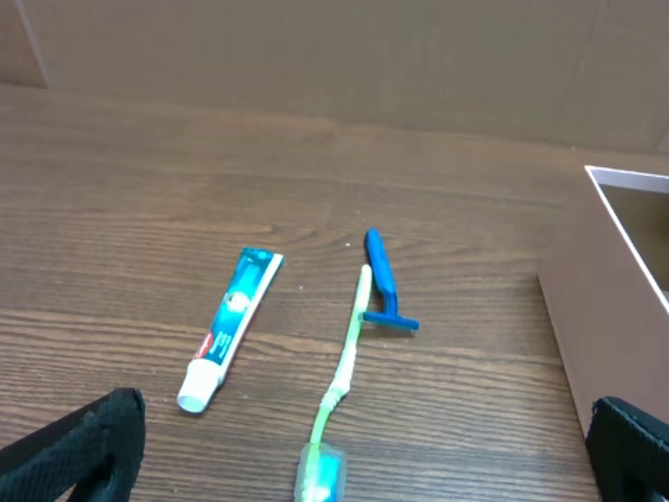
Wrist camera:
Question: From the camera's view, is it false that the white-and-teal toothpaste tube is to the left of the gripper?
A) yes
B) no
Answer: B)

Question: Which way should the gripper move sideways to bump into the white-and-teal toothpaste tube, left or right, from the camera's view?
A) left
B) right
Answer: A)

